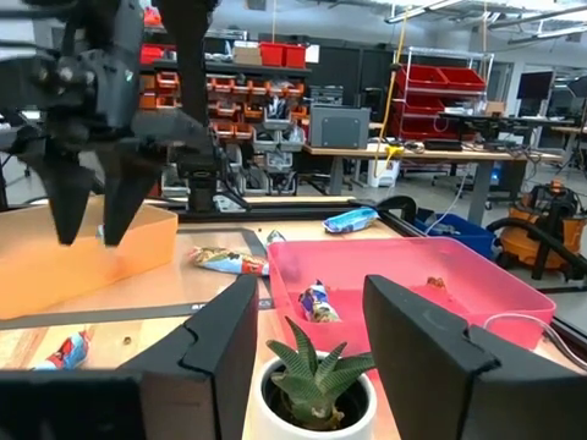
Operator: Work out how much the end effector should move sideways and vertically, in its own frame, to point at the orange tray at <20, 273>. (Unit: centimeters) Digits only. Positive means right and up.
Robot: [-27.7, -13.9]
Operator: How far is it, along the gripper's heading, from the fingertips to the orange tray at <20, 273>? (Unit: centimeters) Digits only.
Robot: 27.1
